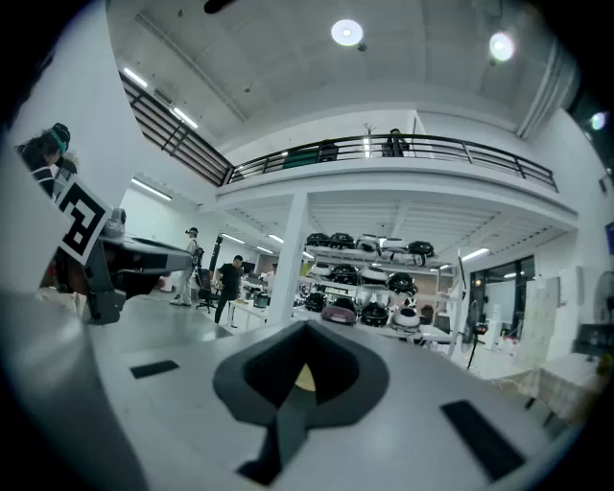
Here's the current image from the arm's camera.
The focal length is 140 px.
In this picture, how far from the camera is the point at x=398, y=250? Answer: 1.43 metres
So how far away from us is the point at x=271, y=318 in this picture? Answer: 1.73 metres
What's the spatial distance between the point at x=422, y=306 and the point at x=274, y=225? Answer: 5.85 metres
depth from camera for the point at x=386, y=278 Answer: 1.43 metres
